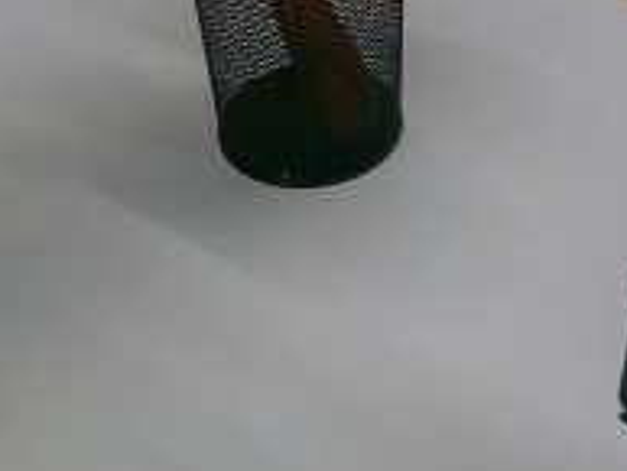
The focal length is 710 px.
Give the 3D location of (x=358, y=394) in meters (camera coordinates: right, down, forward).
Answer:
(0.014, 0.051, 0.230)

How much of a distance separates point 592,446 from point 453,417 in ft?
0.126

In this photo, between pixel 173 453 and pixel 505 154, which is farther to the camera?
pixel 505 154

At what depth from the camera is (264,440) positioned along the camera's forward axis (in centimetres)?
22.0

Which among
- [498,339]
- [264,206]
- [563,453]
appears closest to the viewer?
[563,453]

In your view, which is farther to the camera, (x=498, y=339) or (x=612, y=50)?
(x=612, y=50)

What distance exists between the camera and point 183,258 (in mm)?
274

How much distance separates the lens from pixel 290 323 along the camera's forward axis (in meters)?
0.251

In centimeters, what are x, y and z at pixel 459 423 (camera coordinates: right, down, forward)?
(4.3, 5.7, 22.2)

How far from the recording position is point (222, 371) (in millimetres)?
238

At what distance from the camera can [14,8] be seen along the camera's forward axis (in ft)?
1.400

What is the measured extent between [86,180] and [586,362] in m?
0.211

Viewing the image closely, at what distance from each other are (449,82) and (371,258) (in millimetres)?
114

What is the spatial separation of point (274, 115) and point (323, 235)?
0.050m

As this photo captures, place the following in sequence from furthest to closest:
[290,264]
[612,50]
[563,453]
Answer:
[612,50]
[290,264]
[563,453]

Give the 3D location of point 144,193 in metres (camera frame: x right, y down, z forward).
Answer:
(-0.074, -0.018, 0.301)

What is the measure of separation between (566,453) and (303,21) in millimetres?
157

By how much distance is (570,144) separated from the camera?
0.305 meters

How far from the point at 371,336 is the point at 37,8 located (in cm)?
31.8

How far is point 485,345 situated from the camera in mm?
240

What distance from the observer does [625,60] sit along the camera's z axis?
342 mm

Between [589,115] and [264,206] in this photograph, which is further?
[589,115]

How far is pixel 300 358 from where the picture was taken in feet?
0.787
